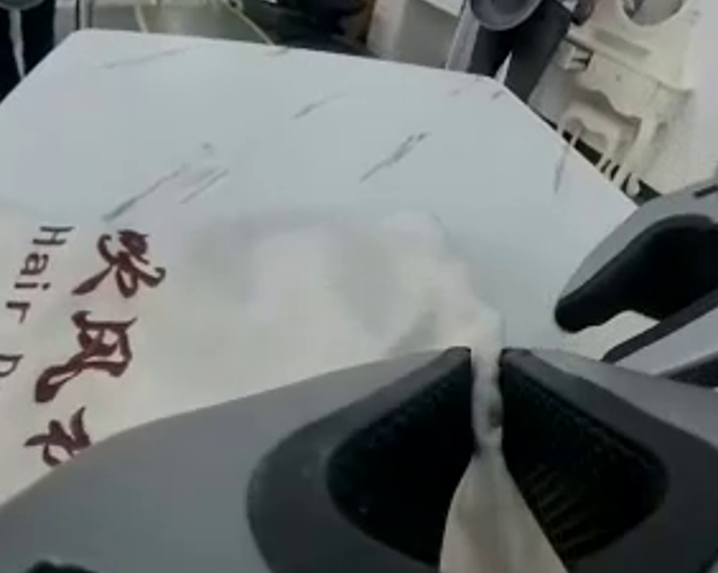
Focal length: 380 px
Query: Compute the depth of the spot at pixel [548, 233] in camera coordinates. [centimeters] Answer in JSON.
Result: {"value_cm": 34.0}
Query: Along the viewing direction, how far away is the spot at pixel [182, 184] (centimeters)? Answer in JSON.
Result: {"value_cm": 30.5}
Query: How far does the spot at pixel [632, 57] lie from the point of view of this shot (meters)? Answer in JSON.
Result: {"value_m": 1.527}
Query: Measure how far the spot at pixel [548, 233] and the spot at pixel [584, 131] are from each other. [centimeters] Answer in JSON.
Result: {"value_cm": 201.7}
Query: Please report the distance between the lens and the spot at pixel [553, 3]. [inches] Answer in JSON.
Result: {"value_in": 44.6}
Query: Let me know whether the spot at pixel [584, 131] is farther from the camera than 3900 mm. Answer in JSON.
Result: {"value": false}
